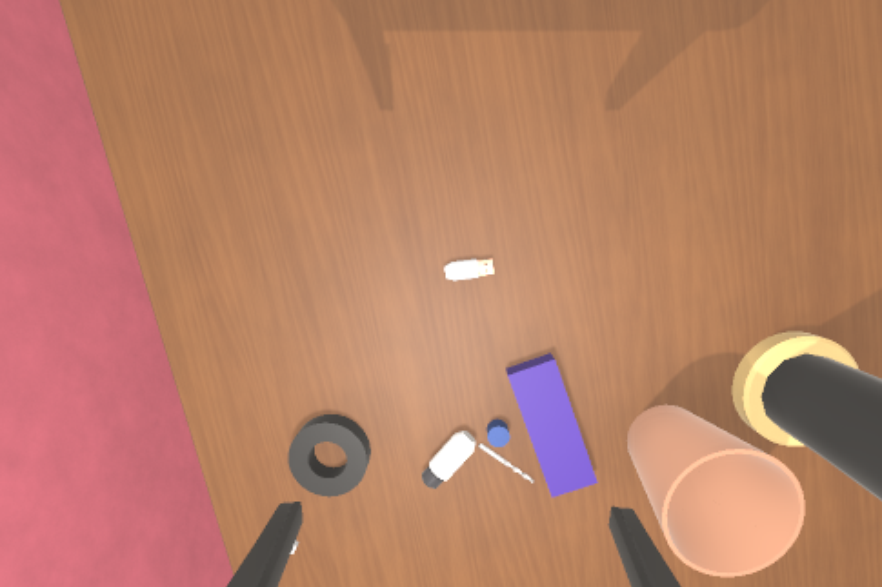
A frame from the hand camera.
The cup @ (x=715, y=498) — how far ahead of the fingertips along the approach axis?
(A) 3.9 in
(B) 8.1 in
(B) 8.1 in
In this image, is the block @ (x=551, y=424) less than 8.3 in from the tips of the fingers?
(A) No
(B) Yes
(A) No
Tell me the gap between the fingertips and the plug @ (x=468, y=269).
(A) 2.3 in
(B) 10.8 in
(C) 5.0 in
(B) 10.8 in
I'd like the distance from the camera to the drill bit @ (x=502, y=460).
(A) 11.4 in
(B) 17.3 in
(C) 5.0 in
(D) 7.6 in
(B) 17.3 in
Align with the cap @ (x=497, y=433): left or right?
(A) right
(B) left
(A) right
